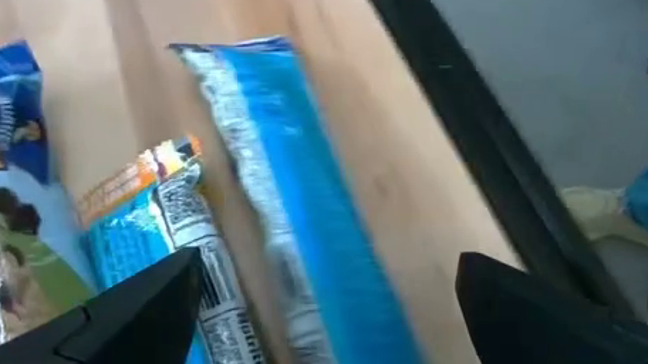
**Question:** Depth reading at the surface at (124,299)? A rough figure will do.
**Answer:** 8 centimetres

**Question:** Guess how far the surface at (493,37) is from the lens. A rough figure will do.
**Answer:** 125 centimetres

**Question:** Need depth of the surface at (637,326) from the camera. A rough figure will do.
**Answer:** 7 centimetres

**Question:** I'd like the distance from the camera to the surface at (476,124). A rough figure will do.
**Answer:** 16 centimetres

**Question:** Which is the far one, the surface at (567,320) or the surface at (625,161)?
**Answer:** the surface at (625,161)

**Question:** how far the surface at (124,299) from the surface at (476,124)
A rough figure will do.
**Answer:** 12 centimetres

